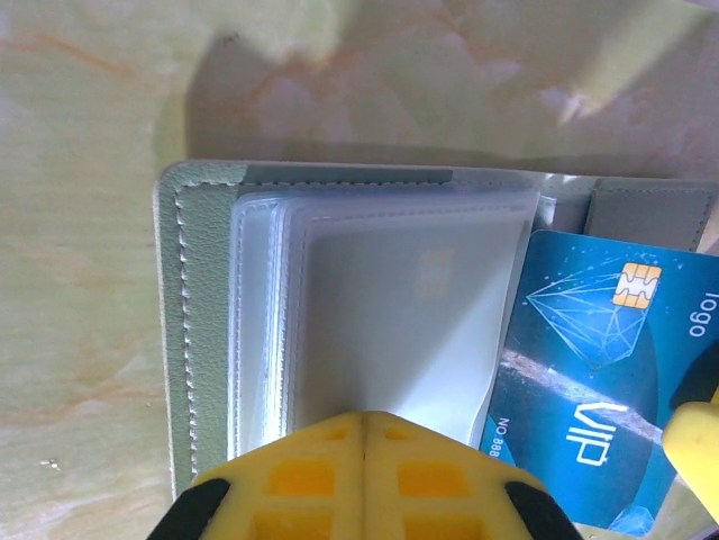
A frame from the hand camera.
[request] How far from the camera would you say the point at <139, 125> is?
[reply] around 6.7 centimetres
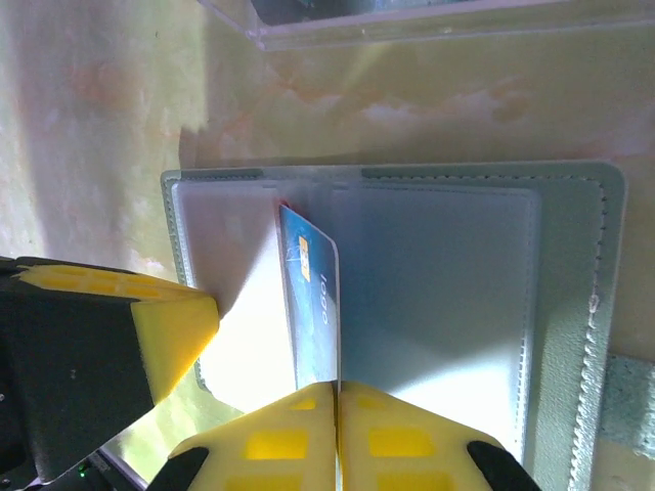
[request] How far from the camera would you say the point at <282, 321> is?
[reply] around 13.8 centimetres
